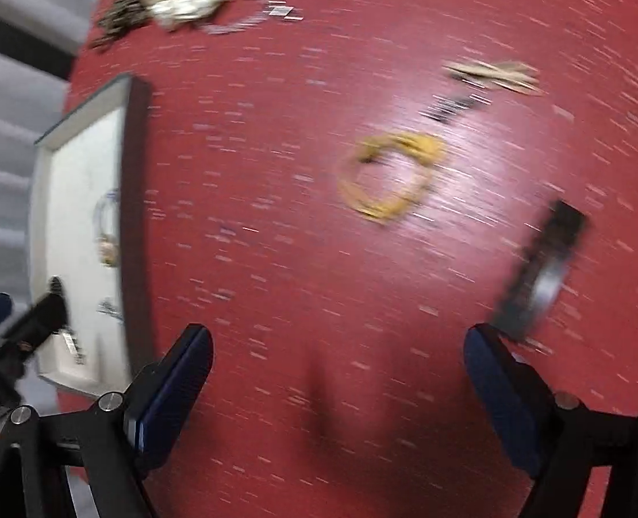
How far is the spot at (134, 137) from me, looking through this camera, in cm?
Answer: 25.8 cm
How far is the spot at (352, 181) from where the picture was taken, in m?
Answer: 0.207 m
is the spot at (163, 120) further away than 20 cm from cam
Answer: yes
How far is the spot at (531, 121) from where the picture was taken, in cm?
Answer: 16.8 cm
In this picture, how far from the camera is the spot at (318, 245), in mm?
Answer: 214 mm
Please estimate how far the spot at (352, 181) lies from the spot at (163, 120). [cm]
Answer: 18.4 cm
